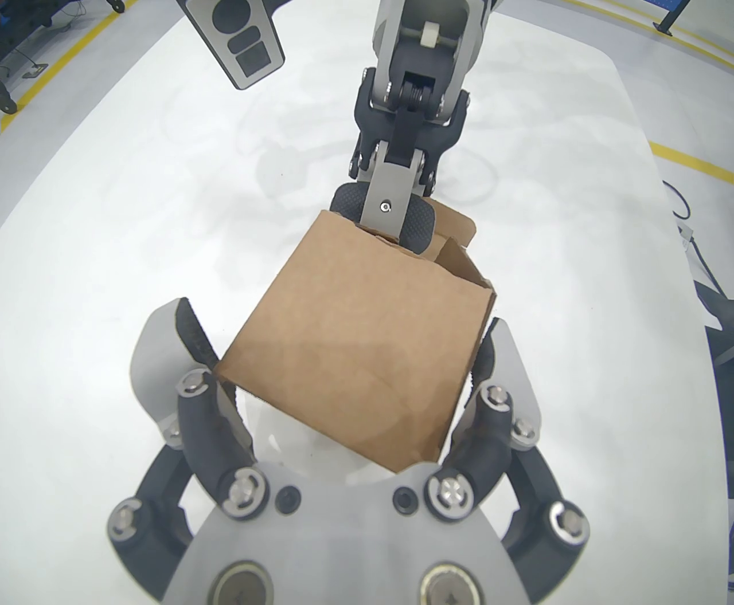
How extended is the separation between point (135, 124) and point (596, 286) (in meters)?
0.432

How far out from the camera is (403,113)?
0.112m

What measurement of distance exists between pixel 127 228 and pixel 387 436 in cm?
23.7

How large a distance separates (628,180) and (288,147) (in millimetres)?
354

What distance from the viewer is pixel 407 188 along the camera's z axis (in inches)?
5.10

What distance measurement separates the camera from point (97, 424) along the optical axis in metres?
0.152

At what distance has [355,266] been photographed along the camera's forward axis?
10.7 centimetres

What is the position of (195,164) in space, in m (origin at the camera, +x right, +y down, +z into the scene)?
(-0.132, -0.122, 0.227)

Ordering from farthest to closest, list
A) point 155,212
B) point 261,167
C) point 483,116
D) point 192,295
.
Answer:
point 483,116, point 261,167, point 155,212, point 192,295

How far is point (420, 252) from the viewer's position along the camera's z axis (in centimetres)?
15.5

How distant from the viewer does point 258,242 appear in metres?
0.206

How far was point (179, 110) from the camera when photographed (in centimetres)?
24.9

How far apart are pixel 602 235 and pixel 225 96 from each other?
1.255 ft

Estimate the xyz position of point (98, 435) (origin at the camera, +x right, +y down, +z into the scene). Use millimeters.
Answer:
(-147, 74, 150)

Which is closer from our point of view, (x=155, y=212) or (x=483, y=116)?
(x=155, y=212)

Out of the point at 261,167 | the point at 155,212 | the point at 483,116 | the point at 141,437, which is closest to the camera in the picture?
the point at 141,437

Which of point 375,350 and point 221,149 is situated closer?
point 375,350

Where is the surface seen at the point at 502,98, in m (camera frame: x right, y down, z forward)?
(0.172, -0.238, 0.297)

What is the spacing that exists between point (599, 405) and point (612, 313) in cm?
7.9

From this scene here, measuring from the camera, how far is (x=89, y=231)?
0.197 m

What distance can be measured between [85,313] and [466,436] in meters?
0.236

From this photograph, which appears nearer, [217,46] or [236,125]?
[217,46]

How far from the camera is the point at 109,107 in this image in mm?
245
